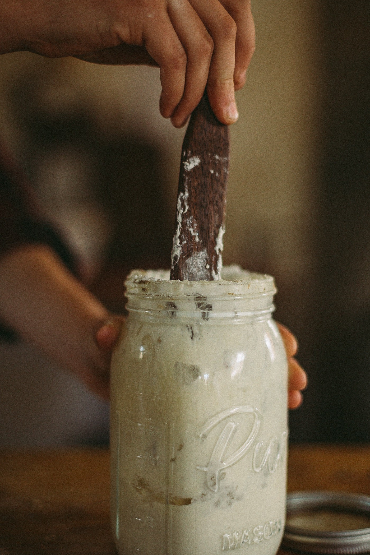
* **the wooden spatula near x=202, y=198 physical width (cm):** 3
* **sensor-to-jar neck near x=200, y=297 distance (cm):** 43
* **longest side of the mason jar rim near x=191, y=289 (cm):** 8
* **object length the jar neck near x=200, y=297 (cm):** 8
